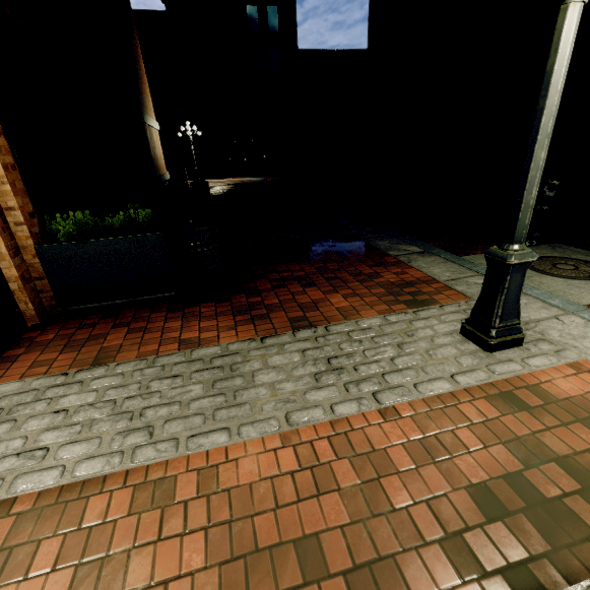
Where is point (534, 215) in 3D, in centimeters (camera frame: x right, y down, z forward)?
(596, -194, 817)

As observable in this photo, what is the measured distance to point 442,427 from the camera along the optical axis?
2.15m

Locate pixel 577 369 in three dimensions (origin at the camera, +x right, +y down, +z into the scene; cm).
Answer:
(229, 61, 263)

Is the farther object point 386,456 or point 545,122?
point 545,122

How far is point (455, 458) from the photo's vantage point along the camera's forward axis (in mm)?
1925

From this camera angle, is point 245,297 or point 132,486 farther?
point 245,297

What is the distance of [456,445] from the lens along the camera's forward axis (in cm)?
201

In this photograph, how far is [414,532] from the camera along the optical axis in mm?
1565

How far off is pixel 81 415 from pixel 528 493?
2.94 m

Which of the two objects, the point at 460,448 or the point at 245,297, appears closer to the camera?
the point at 460,448

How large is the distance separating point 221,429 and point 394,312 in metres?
2.32

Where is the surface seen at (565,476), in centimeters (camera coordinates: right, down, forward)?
(151, 102, 179)

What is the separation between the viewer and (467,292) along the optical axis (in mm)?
3981

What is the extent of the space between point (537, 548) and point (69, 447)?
2.72m

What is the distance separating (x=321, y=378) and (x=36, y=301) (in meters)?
3.69

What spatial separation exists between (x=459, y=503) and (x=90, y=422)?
2.45 metres

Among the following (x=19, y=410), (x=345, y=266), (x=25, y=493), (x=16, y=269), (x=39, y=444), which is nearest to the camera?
(x=25, y=493)

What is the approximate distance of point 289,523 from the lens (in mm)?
1631

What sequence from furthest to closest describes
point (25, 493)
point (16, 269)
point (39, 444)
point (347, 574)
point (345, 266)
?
point (345, 266), point (16, 269), point (39, 444), point (25, 493), point (347, 574)

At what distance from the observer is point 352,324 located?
11.3 feet

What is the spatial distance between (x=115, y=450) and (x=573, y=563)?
2.52 metres

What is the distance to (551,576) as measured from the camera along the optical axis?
1.38m

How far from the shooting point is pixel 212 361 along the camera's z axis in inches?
117
